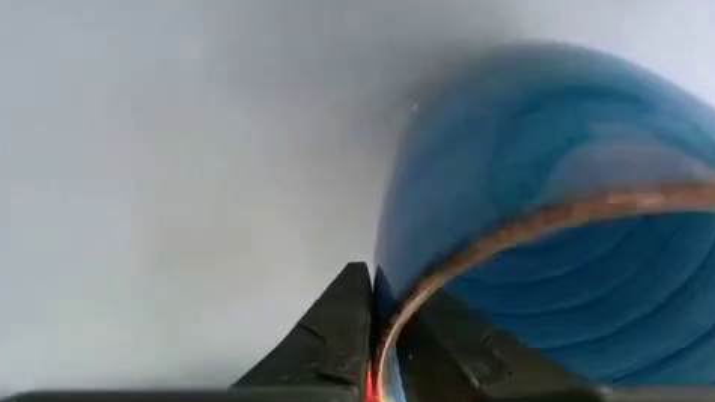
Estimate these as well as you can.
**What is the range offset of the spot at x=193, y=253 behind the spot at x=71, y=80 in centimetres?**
The gap is 2.6 cm.

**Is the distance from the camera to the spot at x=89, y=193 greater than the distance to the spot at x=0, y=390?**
no

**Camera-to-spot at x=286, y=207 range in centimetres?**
Looks like 17.8 cm.

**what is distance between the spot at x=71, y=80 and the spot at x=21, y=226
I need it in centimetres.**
Roughly 6.1 cm.

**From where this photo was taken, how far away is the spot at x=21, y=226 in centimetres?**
The depth is 17.5 cm.

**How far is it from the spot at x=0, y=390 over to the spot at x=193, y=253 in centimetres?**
approx 11.6 cm

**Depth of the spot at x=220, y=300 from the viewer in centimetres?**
That's 19.2 cm.

